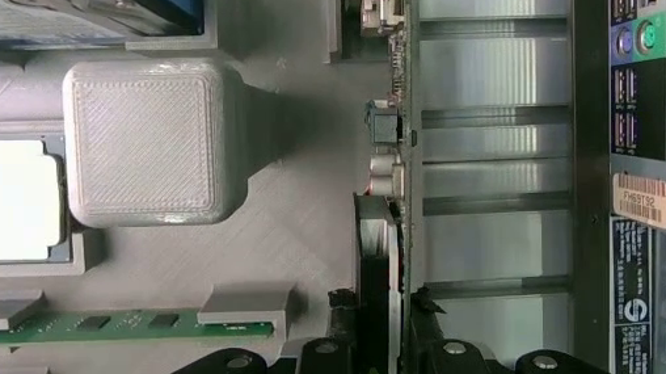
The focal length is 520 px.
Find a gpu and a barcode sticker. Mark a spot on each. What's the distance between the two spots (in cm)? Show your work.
Gpu: pixel (383, 248), depth ≈ 13.9 cm
Barcode sticker: pixel (640, 202), depth ≈ 20.0 cm
Difference across the image ≈ 10.4 cm
Depth difference = 20.0 − 13.9 = 6.1 cm
Straight-line distance = √(difference across the image² + depth difference²) = √(10.4² + 6.1²) = 12.1 cm
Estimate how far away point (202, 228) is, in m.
0.23
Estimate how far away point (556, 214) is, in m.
0.24
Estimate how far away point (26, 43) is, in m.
0.20
